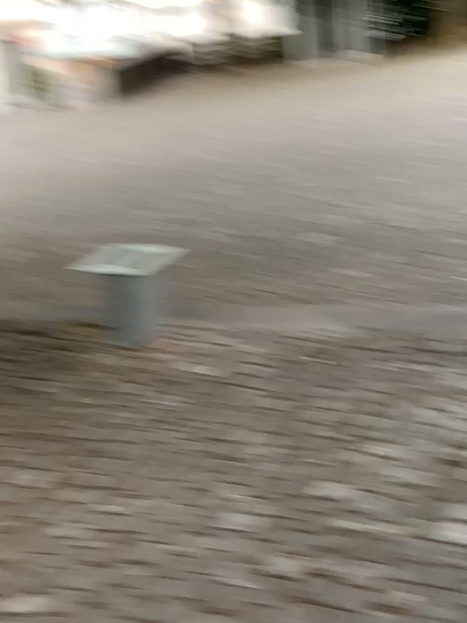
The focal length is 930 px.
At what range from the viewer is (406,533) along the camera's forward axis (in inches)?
101

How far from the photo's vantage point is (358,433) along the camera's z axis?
319 centimetres

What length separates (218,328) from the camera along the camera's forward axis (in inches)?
173

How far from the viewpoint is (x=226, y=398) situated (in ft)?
11.9

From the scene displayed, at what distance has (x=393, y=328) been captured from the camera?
4089 mm

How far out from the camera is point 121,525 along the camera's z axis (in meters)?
2.82

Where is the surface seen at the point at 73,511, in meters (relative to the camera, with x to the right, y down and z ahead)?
(-0.50, 0.63, 2.94)

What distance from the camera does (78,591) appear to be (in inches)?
99.3

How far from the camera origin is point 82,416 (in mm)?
3641

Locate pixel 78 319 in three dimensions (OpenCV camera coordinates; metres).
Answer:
(-0.77, 0.04, 4.66)

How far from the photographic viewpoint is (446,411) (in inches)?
128

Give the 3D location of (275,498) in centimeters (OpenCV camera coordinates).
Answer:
(13, 57, 284)
